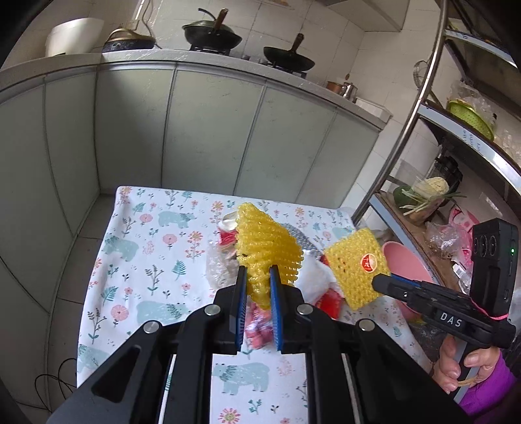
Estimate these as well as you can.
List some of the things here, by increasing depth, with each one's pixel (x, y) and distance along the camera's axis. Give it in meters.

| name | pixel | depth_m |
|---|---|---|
| white plastic bag | [222, 266] | 0.246 |
| black frying pan | [289, 60] | 0.811 |
| metal pot | [349, 91] | 1.008 |
| metal pot | [337, 88] | 1.086 |

